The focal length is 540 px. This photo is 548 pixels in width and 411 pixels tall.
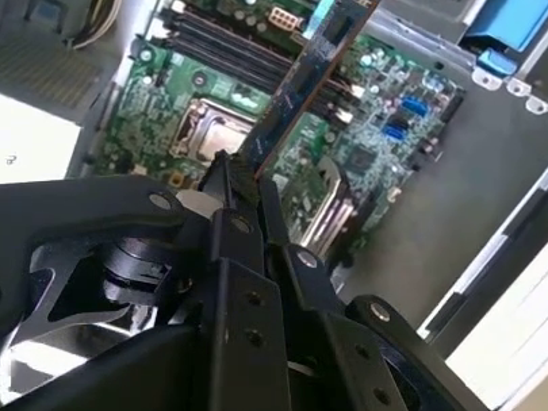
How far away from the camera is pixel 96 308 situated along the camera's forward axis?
0.102 metres

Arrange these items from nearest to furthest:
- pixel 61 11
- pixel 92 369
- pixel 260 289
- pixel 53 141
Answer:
1. pixel 92 369
2. pixel 260 289
3. pixel 53 141
4. pixel 61 11

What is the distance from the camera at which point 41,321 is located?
90 millimetres

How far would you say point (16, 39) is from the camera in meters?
0.333

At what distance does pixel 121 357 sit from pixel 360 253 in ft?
1.414

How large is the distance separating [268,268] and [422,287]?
289mm

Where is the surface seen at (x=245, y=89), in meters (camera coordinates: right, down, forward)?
(-0.022, -0.089, 0.411)

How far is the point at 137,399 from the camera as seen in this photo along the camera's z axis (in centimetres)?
6.8

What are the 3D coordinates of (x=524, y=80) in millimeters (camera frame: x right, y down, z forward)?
(128, -64, 286)

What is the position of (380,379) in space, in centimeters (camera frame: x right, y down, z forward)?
(1.7, 2.8, 8.6)

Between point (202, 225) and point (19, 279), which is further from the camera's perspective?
point (202, 225)

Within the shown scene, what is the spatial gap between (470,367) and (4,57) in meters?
0.552

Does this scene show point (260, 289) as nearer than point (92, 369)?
No

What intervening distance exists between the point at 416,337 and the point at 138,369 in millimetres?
64

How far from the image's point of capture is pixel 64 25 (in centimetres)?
38.0

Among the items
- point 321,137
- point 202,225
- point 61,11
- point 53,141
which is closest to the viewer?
point 202,225

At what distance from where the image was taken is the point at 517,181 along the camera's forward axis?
32.7 centimetres

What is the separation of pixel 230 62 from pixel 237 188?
0.879ft

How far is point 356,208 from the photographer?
46.7 centimetres

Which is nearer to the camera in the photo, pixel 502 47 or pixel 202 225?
pixel 202 225

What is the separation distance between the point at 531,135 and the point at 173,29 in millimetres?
241

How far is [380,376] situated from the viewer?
87 mm

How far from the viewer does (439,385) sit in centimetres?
10.0
